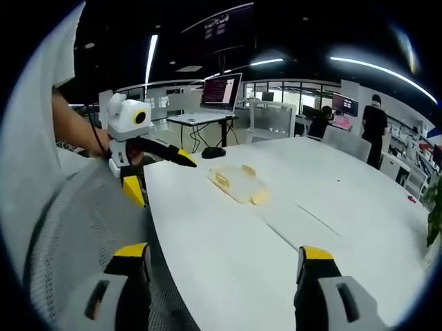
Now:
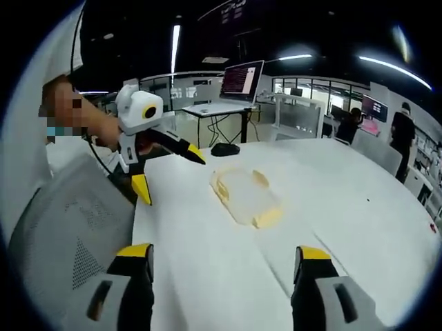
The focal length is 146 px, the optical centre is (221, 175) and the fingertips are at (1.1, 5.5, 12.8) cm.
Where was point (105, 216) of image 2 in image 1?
[121, 214]
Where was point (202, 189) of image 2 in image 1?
[201, 183]
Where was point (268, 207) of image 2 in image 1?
[260, 190]
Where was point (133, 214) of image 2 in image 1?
[148, 209]
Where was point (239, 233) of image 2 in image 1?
[242, 209]
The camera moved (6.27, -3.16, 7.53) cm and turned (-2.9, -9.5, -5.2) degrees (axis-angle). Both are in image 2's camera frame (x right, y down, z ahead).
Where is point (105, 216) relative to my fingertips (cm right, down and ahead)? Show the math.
Match in image 1: (121, 214)
Lens distortion: too large to triangulate
Depth ≈ 18.9 cm
Right of the camera ≈ -20.6 cm
Down from the camera ≈ 7.2 cm
Offset = (right, down, depth) − fingertips = (-20.6, 7.2, 18.9) − (1.1, 5.5, 12.8) = (-21.7, 1.7, 6.1) cm
Between the fingers? no
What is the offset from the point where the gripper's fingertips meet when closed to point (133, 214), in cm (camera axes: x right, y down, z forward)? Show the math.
Match in image 1: (148, 209)
Lens distortion: too large to triangulate
Depth ≈ 27.1 cm
Right of the camera ≈ -19.5 cm
Down from the camera ≈ 8.6 cm
Offset = (right, down, depth) − fingertips = (-19.5, 8.6, 27.1) − (1.1, 5.5, 12.8) = (-20.6, 3.1, 14.3) cm
Between the fingers? no
